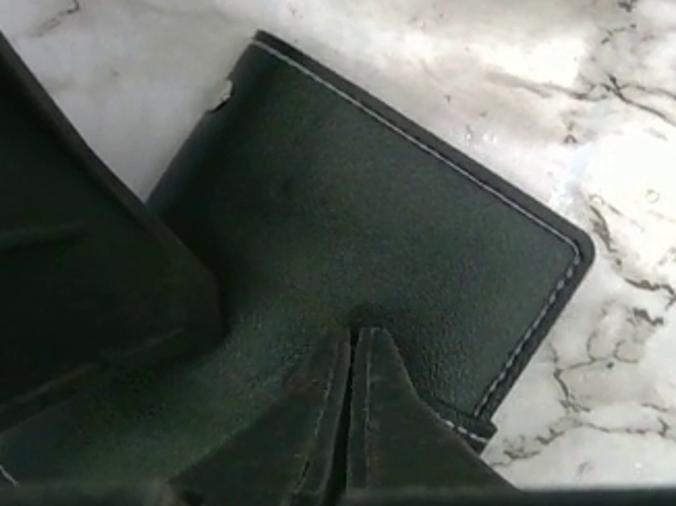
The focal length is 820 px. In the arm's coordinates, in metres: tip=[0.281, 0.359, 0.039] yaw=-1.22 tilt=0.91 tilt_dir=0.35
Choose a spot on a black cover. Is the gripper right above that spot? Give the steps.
Black cover: at (332, 216)
Spot straight below the gripper: (363, 339)
Gap right in the image ~ -0.004 m
Gap up in the image ~ 0.026 m
Image right, in the arm's axes = (cos(yaw), sin(yaw)) = (cos(-1.22), sin(-1.22)) = (0.344, -0.939)
Image up, in the arm's axes = (-sin(yaw), cos(yaw)) = (0.939, 0.344)
Move = gap right * image right + gap up * image up = -0.004 * (0.344, -0.939) + 0.026 * (0.939, 0.344) = (0.023, 0.013) m
Goal = tip + move = (0.281, 0.359) + (0.023, 0.013) = (0.304, 0.372) m
Distance to move = sqrt(0.023**2 + 0.013**2) = 0.026 m
Lined up (within 0.02 m)? 0.026 >= 0.02, so no
